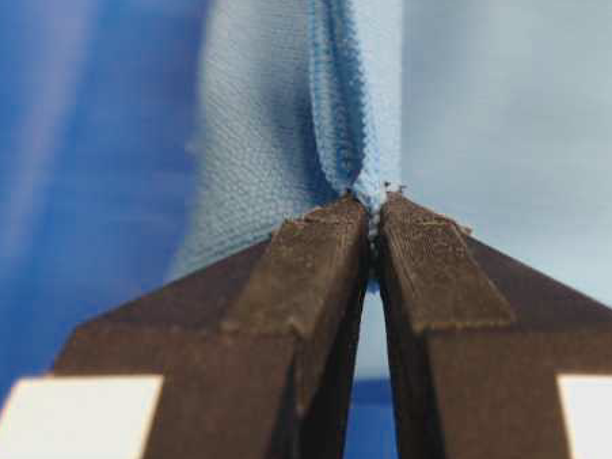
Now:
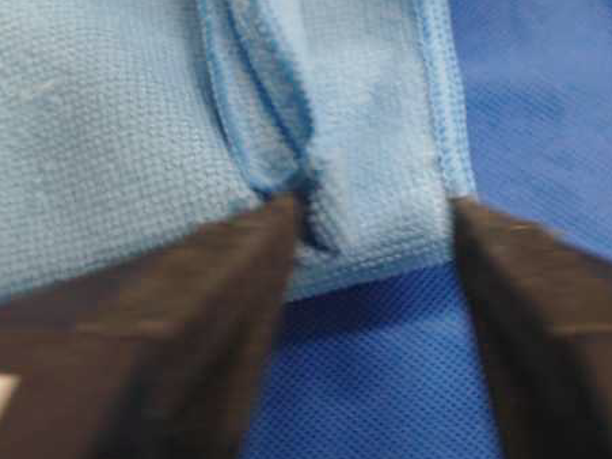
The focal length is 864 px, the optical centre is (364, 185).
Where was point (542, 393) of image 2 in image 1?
on the gripper
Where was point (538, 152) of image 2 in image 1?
out of view
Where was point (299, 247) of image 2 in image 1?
moved
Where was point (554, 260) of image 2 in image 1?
on the gripper
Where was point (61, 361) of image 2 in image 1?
on the gripper
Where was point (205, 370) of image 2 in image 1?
on the gripper
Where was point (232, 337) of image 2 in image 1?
on the gripper
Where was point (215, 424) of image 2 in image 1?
on the gripper
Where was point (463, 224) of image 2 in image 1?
on the gripper
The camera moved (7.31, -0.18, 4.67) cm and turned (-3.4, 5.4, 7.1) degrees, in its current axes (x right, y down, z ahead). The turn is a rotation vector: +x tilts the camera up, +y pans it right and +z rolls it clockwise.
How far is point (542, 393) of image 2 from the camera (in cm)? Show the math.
In image 1: it moves with the camera, so can't triangulate
Depth ≈ 10.6 cm
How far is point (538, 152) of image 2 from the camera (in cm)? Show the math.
In image 1: out of view, so can't triangulate
Depth ≈ 19.4 cm
